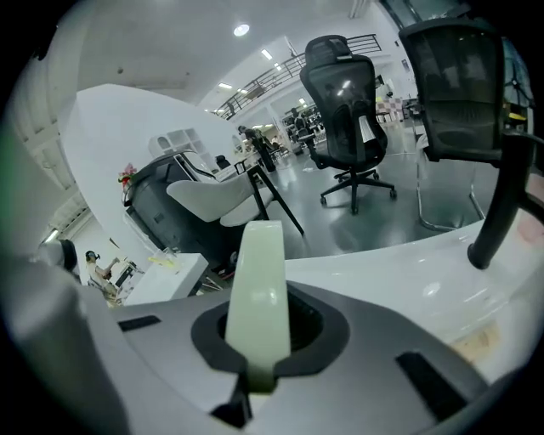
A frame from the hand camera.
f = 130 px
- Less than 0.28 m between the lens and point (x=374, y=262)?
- yes
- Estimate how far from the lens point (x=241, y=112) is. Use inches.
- around 184.5 in
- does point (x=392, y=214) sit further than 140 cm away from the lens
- no
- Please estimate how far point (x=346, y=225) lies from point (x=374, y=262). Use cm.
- around 79.6 cm
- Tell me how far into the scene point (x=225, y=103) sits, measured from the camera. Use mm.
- around 4715 mm
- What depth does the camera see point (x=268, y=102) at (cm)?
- around 419.0 cm
